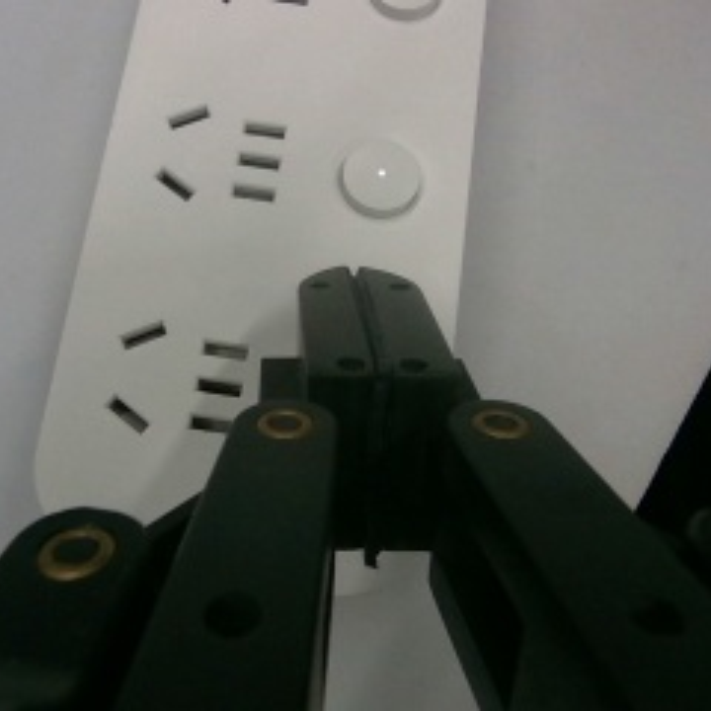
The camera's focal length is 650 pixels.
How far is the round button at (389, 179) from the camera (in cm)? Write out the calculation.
Real size ≈ 1.5 cm
Endpoints: (342, 179), (422, 179)
Size in the image = 422 − 342 = 80 px
Distance = focal length × real size / size in the image = 650 × 1.5 / 80 = 12.2 cm
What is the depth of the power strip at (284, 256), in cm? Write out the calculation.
Real size ≈ 6.8 cm
Endpoints: (88, 235), (456, 276)
Size in the image = √((456 − 88)² + (276 − 235)²) = 370 px
Distance = focal length × real size / size in the image = 650 × 6.8 / 370 = 11.9 cm
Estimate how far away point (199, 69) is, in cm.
12.5
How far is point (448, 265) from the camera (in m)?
0.118
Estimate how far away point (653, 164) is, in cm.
15.5
